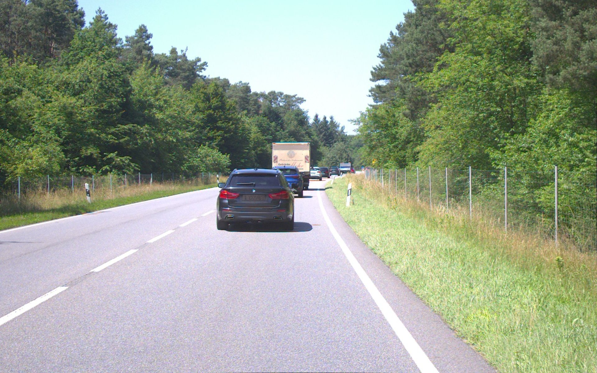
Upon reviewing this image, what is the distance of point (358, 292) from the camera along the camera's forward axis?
13.1 meters

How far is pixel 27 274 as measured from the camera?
14.8 metres

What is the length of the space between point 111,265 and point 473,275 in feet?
18.5

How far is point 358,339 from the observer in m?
9.43

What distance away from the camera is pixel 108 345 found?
8.94 metres

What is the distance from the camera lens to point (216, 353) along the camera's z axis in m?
8.63

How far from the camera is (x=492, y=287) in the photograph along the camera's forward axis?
12.4 meters

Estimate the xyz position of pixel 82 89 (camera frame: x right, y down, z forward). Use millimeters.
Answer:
(-16031, -6937, 79881)

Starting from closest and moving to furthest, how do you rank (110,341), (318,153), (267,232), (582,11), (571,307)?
(110,341), (571,307), (267,232), (582,11), (318,153)

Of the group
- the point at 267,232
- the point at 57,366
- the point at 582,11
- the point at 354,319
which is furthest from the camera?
the point at 582,11

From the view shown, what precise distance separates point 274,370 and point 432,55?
59.2 metres

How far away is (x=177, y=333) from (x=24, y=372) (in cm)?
212

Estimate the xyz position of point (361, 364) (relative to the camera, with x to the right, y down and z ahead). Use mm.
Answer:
(509, 1404, 8296)

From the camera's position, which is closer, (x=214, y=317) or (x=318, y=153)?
(x=214, y=317)

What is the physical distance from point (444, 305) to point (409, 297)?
1061 millimetres

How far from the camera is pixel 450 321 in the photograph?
34.7 feet

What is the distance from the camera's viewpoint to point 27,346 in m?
9.03

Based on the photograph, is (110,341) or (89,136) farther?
(89,136)

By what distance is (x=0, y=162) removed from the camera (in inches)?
2245

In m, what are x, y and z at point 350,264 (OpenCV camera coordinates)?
(0.86, 1.27, 16.76)

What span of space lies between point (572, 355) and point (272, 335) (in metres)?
2.87

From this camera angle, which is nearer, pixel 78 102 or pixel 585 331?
pixel 585 331

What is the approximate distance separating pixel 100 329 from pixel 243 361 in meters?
2.04
